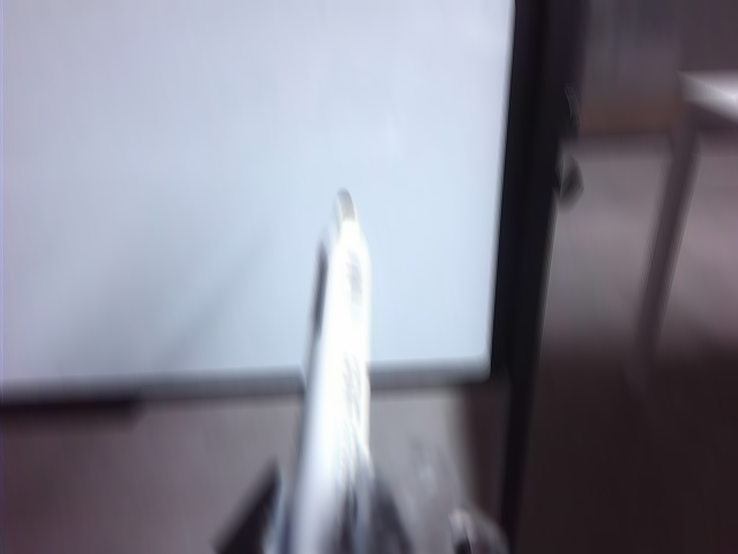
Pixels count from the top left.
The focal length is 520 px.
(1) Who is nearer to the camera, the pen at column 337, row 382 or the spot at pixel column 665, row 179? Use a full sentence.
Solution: Between the pen at column 337, row 382 and the spot at pixel column 665, row 179, the one more in the foreground is the pen at column 337, row 382.
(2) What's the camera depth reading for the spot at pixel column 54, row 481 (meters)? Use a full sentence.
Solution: Along the camera's viewing axis, the spot at pixel column 54, row 481 is 1.30 metres out.
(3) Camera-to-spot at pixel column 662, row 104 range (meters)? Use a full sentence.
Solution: The distance between the camera and the spot at pixel column 662, row 104 comes out to 2.87 metres.
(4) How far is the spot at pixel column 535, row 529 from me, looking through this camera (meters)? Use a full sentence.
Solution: Judging by eye, the spot at pixel column 535, row 529 is 1.09 metres from the camera.
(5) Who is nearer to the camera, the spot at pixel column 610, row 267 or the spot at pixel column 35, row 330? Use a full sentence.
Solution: Between the spot at pixel column 610, row 267 and the spot at pixel column 35, row 330, the one more in the foreground is the spot at pixel column 35, row 330.
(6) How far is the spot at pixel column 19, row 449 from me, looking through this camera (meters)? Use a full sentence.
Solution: Relative to the camera, the spot at pixel column 19, row 449 sits at a depth of 1.40 metres.
